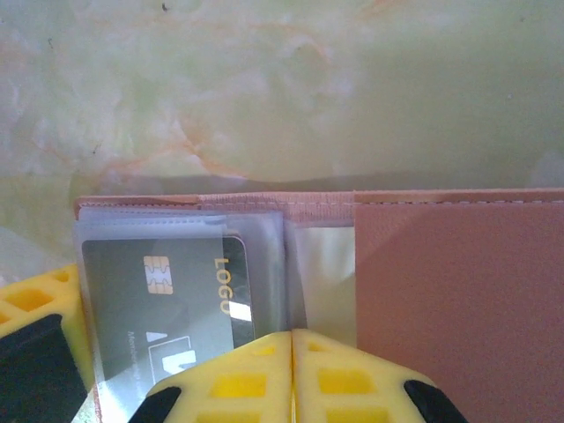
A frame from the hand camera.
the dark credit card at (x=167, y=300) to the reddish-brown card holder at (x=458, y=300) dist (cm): 7.6
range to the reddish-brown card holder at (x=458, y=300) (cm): 7.6
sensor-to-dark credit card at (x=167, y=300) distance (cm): 9.8
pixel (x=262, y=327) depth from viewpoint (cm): 9.2
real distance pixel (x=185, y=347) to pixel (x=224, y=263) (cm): 3.0
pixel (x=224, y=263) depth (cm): 9.1
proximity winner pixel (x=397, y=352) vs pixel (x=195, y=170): pixel (x=397, y=352)
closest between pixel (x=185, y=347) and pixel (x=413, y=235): pixel (x=413, y=235)
